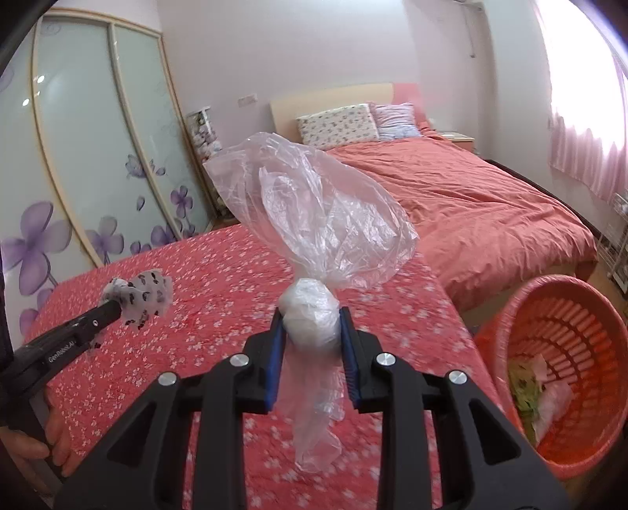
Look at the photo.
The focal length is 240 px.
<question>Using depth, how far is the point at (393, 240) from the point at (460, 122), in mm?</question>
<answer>2989</answer>
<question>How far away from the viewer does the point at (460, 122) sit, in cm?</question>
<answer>208.0</answer>
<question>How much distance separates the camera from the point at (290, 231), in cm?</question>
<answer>11.9</answer>
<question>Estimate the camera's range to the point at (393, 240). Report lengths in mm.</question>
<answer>128</answer>
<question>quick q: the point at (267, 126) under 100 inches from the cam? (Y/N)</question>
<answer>Y.</answer>
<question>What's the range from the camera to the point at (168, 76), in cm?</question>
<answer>152.6</answer>
